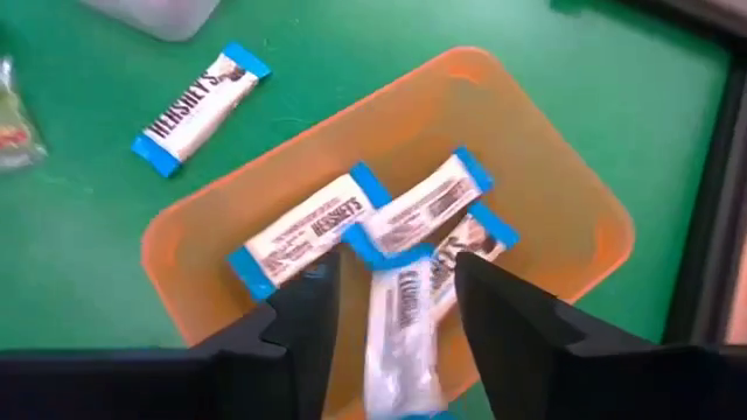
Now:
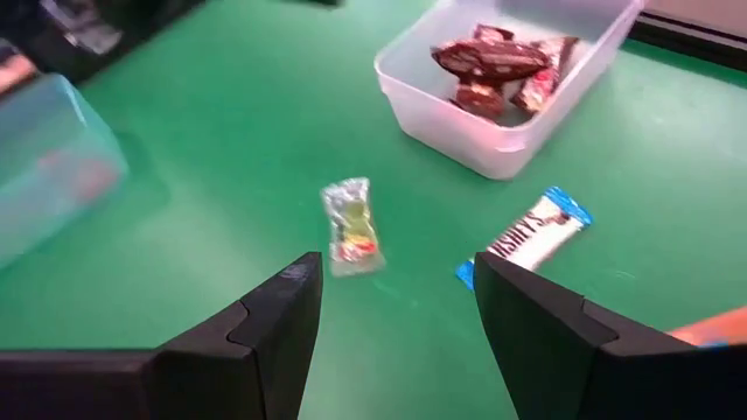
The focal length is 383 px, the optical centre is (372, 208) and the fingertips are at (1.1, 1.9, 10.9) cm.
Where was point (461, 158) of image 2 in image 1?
[132, 20]
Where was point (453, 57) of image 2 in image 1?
out of view
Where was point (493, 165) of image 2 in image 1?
[168, 25]
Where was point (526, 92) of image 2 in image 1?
out of view
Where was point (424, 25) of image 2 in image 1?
out of view
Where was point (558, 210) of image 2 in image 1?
[233, 66]
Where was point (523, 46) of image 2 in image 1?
out of view
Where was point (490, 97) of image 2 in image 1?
out of view
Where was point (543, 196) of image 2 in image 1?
[221, 53]
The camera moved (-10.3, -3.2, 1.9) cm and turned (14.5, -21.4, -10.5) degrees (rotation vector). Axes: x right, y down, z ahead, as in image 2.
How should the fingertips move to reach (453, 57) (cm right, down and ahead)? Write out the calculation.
Match in image 1: out of view, so can't triangulate
Depth ≈ 29.0 cm
Right of the camera = (x − centre x) × depth / focal length = (453 − 372) × 29.0 / 383 = 6.1 cm
Down from the camera = (y − centre y) × depth / focal length = (57 − 208) × 29.0 / 383 = -11.4 cm
From the fingertips = (right, down, depth) − fingertips = (6.1, -11.4, 29.0) − (1.1, 1.9, 10.9) = (5.0, -13.3, 18.1) cm
Between the fingers? no
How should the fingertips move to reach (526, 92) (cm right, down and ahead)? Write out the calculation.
Match in image 1: out of view, so can't triangulate
Depth ≈ 28.8 cm
Right of the camera ≈ 11.8 cm
Down from the camera ≈ -8.8 cm
From the fingertips = (right, down, depth) − fingertips = (11.8, -8.8, 28.8) − (1.1, 1.9, 10.9) = (10.7, -10.7, 17.9) cm
Between the fingers? no
